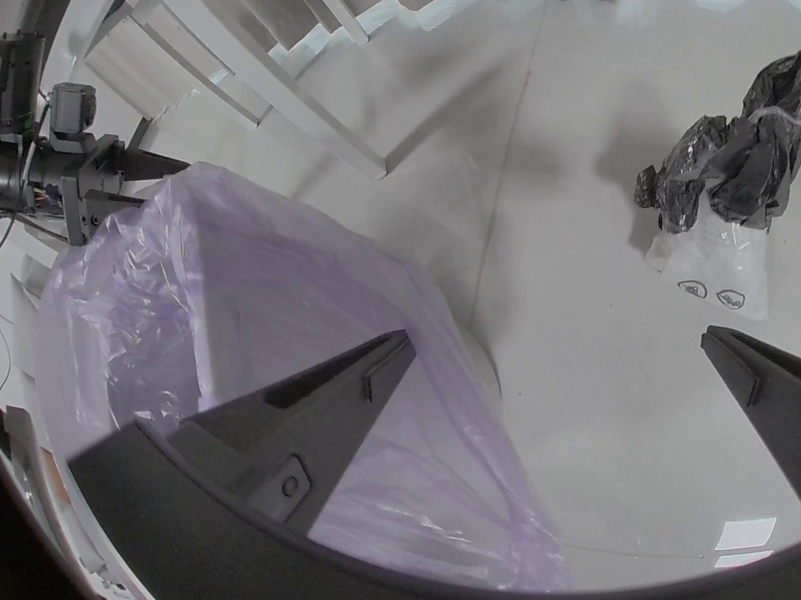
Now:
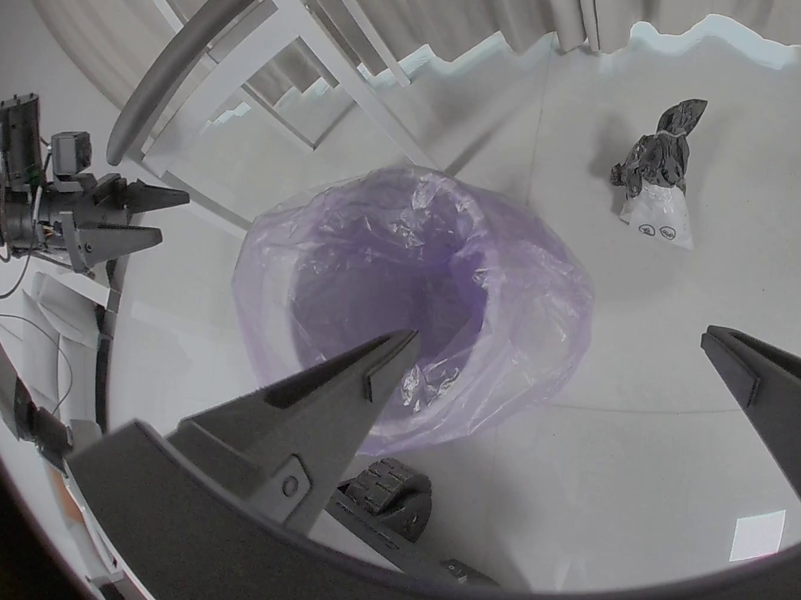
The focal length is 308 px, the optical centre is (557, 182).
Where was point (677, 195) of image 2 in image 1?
[757, 237]
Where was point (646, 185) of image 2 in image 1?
[706, 216]
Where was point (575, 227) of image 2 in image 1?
[567, 266]
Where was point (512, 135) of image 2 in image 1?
[483, 109]
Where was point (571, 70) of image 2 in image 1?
[576, 19]
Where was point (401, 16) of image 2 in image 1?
out of view
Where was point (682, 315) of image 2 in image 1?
[732, 427]
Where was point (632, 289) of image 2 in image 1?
[656, 381]
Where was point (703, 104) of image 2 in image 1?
out of view
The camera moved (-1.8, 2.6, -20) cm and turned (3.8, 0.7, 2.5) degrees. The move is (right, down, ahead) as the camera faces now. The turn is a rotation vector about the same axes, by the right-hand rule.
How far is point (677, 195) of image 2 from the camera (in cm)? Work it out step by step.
Match in image 1: (757, 237)
Lens distortion: too large to triangulate
Depth by eye ≈ 38.7 cm
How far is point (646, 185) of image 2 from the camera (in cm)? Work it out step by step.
Match in image 1: (706, 216)
Lens distortion: too large to triangulate
Depth by eye ≈ 39.1 cm
